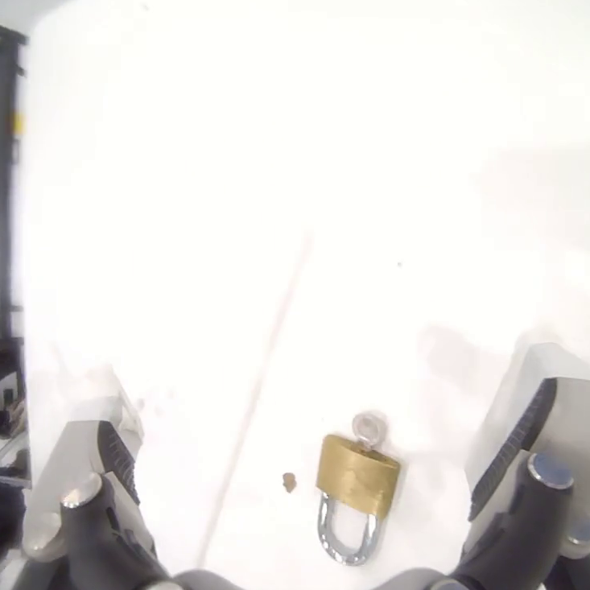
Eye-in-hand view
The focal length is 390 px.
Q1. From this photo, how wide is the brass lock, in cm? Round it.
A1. Approximately 4 cm

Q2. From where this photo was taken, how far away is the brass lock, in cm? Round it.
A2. Approximately 21 cm

